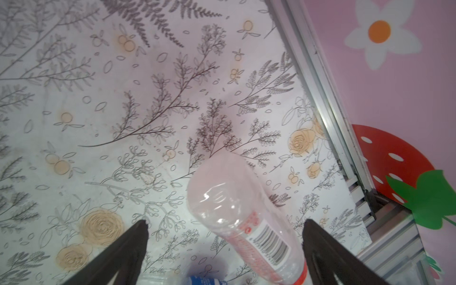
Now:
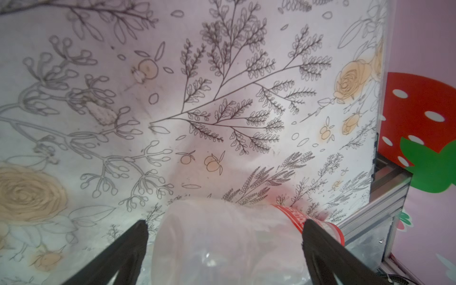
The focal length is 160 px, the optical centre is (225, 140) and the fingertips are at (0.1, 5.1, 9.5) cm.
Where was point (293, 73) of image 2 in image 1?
[255, 143]
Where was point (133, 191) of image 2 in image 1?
[160, 225]
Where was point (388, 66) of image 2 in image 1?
[349, 122]
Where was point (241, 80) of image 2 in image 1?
[221, 152]
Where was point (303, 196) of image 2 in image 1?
[292, 232]
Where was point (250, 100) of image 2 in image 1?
[229, 162]
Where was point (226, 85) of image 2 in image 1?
[213, 155]
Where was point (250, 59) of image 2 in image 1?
[225, 140]
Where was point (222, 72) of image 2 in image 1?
[209, 149]
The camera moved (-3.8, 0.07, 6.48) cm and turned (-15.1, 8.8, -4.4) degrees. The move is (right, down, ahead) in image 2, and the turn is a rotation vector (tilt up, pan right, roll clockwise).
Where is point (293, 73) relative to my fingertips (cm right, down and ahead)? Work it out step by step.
In image 1: (255, 143)
Lens distortion: small
Without the rotation = (255, 143) rotated by (15.1, -8.8, 4.4) degrees = (232, 102)
Shift in x = 232 - 293 = -61 px
Pixels from centre = 232 - 225 = 7 px
Depth = (focal length * move right - pixels from centre * move ahead) / shift = (160 * (-3.8) - 7 * 6.48) / (-61) = (-608 - 45.36) / (-61) = -653.36 / (-61) = 10.7 cm
Right of the camera ≈ 4.6 cm
Down from the camera ≈ -4.2 cm
From the fingertips = (right, down, depth) - fingertips = (4.6, -4.2, 10.7) - (0.1, 5.1, 9.5) = (4.5, -9.3, 1.2) cm
Between the fingers? no
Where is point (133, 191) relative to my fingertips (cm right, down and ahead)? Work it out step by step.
In image 1: (160, 225)
Lens distortion: small, but non-square pixels can throw off triangulation
Depth ≈ 10.8 cm
Right of the camera = (x - centre x) * depth / focal length = (133 - 225) * 10.8 / 160 = -6.2 cm
Down from the camera = (y - centre y) * depth / focal length = (191 - 140) * 10.8 / 160 = 3.4 cm
From the fingertips = (right, down, depth) - fingertips = (-6.2, 3.4, 10.8) - (0.1, 5.1, 9.5) = (-6.3, -1.7, 1.3) cm
Between the fingers? no
